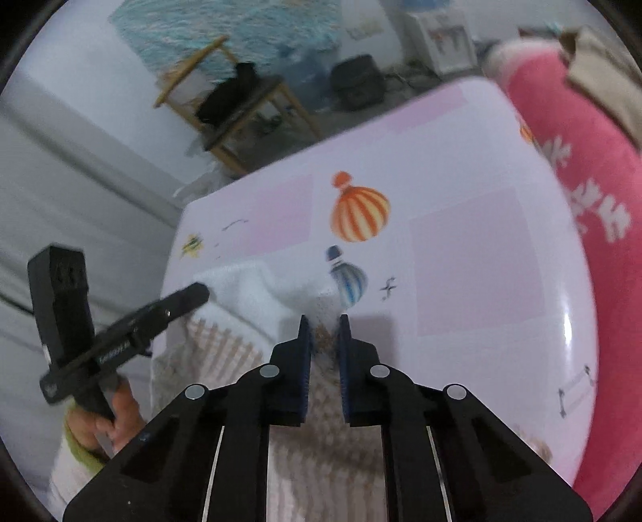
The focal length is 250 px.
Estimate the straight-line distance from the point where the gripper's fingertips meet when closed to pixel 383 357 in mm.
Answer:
77

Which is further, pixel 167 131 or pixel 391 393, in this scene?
pixel 167 131

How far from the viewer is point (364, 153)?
0.870ft

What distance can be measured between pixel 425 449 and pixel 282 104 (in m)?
1.344

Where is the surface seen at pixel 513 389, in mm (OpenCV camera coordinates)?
(122, 84, 111)

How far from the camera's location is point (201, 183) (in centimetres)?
117.9

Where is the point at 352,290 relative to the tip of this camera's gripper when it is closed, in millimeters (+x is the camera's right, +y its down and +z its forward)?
(21, -10, 88)

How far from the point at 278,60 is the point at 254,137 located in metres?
0.509

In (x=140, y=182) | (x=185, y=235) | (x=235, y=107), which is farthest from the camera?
(x=140, y=182)

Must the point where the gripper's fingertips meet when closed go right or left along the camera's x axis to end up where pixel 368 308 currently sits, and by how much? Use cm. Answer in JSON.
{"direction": "right", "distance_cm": 3.4}

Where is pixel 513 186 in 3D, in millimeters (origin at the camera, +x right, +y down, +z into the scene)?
(150, -60, 151)

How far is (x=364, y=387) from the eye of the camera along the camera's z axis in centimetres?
7.4

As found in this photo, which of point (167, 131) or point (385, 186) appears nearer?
point (385, 186)

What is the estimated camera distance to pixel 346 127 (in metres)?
1.003

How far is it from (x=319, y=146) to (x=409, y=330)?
25.9 cm

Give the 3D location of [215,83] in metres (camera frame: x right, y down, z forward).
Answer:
(-0.653, -1.036, 1.055)

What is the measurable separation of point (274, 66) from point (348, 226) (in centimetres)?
124.2

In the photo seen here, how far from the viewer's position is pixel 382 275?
208mm

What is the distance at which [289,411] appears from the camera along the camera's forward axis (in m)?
0.064

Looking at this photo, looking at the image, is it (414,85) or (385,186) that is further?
(414,85)

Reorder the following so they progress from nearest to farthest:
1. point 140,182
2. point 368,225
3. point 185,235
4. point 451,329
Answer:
point 451,329
point 368,225
point 185,235
point 140,182

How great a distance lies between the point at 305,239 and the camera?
0.880 ft

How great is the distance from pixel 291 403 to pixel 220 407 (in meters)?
0.023

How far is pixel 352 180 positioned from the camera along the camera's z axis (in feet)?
0.857

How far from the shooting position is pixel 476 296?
0.506ft

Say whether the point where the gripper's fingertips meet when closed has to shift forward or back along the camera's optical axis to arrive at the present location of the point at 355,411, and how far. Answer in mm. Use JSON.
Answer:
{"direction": "back", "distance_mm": 65}

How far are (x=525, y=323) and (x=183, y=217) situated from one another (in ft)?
1.818
